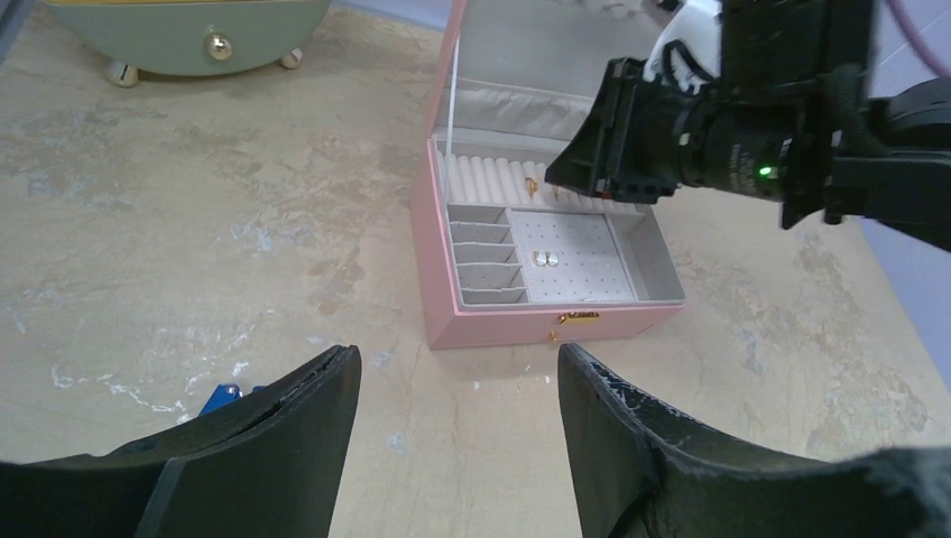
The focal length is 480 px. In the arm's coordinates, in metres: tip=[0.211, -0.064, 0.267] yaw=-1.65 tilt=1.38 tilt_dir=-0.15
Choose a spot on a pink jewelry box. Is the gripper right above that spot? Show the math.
Pink jewelry box: pixel (546, 263)
Where the gripper would land: (356, 475)
Offset right in the picture ~ 0.131 m
Offset up in the picture ~ 0.166 m
Picture right, in the arm's axes = (cos(yaw), sin(yaw)) = (cos(-1.65), sin(-1.65)) = (-0.079, -0.997)
Picture up, in the arm's axes = (-sin(yaw), cos(yaw)) = (0.997, -0.079)
Move = offset right * picture right + offset up * picture up = 0.131 * (-0.079, -0.997) + 0.166 * (0.997, -0.079) = (0.155, -0.144) m
New position = tip + move = (0.211, -0.064) + (0.155, -0.144) = (0.366, -0.208) m
Distance to move = sqrt(0.155**2 + (-0.144)**2) = 0.212 m
Lined up (within 0.02 m)? 0.212 >= 0.02, so no
